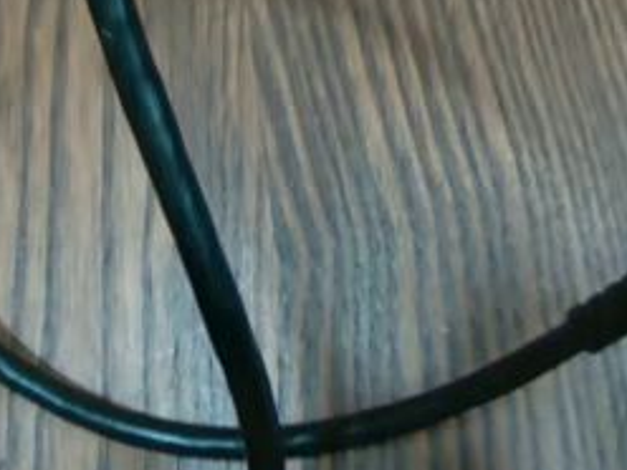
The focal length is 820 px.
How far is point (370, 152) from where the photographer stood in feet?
0.462

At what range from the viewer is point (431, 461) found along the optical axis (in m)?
0.130

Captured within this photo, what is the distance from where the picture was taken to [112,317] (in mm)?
140

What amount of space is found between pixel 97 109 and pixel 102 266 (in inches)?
1.12

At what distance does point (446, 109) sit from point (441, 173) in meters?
0.012

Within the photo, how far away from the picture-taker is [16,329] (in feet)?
0.463

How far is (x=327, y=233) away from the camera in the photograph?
13.9 cm

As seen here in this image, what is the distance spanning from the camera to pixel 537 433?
12.9 cm

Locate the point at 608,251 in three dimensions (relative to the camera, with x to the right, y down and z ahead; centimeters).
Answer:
(4.8, 0.3, 13.3)

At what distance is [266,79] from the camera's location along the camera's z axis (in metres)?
0.146

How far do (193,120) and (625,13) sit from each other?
0.261 ft

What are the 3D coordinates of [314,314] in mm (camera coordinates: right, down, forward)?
(0, 13, 136)

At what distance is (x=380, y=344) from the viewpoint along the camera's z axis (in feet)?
0.440

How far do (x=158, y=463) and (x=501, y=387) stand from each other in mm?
55

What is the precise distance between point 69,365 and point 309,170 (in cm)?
5.1

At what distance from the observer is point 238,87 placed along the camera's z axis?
0.479ft

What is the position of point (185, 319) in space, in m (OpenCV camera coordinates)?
(-0.021, 0.014, 0.138)

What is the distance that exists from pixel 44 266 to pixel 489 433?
0.078 metres
